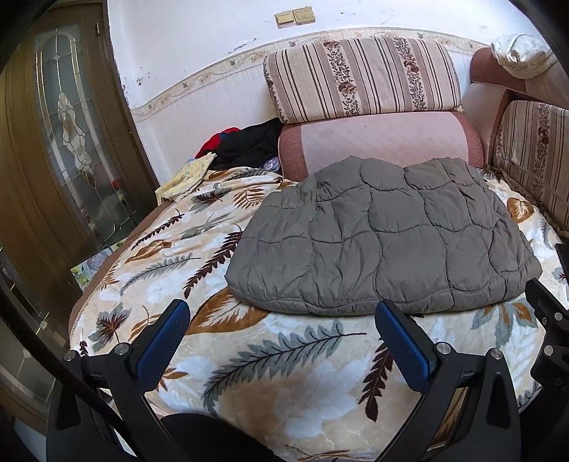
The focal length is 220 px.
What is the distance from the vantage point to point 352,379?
0.701 feet

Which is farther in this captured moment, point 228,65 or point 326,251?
point 228,65

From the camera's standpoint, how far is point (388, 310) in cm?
9.5

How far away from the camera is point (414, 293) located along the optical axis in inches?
8.80

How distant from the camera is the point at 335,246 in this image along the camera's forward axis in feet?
0.976

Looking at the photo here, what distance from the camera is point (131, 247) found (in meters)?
0.624

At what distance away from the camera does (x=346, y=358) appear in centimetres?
23.8

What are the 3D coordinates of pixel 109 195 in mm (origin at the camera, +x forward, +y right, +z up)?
(877, -924, 225)

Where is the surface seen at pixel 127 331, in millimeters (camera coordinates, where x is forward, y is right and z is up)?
(329, -316, -191)

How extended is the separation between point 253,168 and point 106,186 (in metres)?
0.821

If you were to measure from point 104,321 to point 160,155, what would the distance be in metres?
1.122

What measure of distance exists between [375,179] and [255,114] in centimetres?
81.1

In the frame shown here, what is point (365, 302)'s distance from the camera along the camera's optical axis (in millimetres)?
245

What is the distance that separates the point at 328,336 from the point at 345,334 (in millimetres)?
23

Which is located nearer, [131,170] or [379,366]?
[379,366]

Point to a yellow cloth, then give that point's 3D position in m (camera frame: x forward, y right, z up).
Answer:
(185,177), at (0.899, -0.446, 0.273)

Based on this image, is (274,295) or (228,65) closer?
(274,295)

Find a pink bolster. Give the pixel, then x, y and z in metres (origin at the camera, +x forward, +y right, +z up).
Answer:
(384, 139), at (0.624, 0.340, 0.330)

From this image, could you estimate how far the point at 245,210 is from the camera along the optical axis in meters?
0.632
